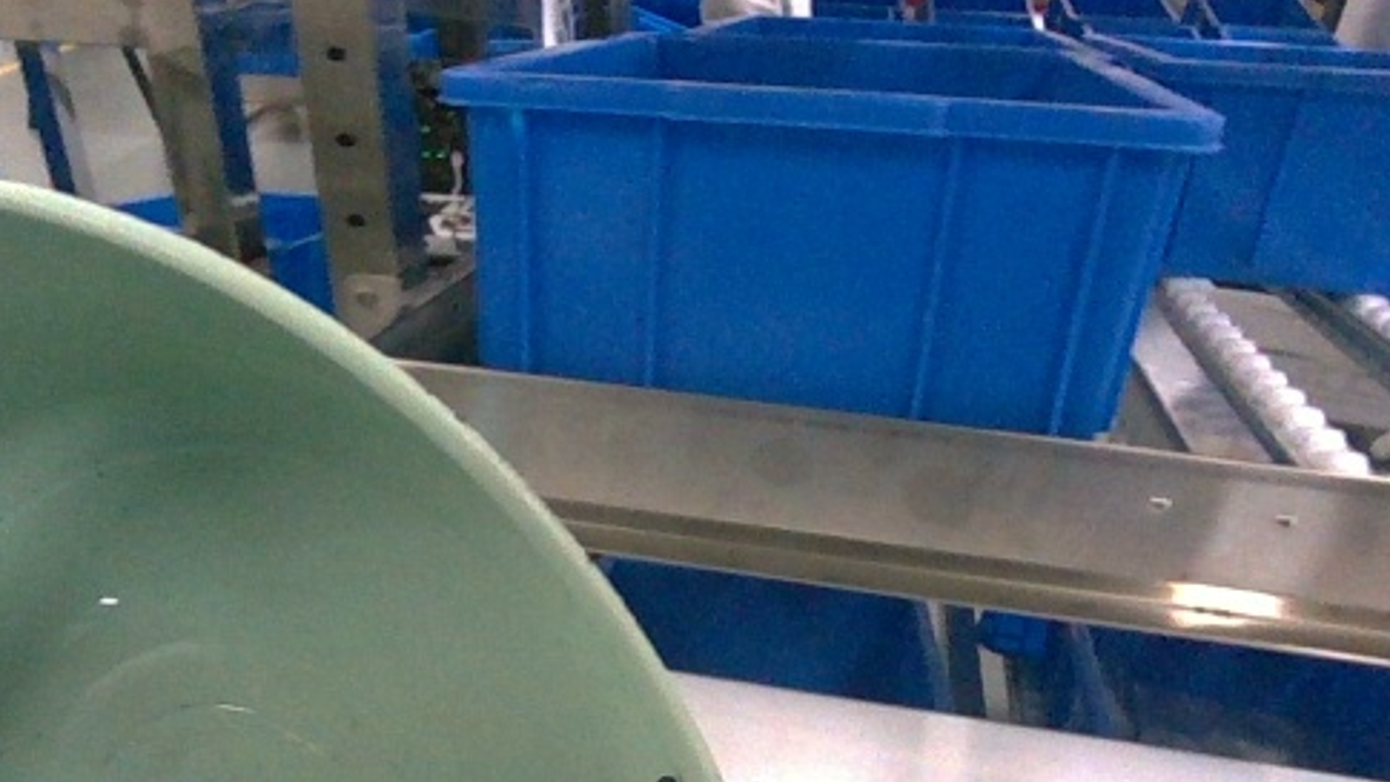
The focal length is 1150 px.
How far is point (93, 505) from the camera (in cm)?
10.8
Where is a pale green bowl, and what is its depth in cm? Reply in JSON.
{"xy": [104, 737], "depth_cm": 11.7}
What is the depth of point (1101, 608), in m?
0.614
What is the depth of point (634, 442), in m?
0.610
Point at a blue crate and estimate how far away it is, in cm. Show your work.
Location: (818, 201)
Opposite edges: (474, 173), (1161, 251)
Apparent size = sqrt((1161 - 474)^2 + (251 - 173)^2) = 691 px
Physical size ≈ 34.6 cm
Distance = focal length * physical size / apparent size = 1150 * 34.6 / 691 = 57.6 cm
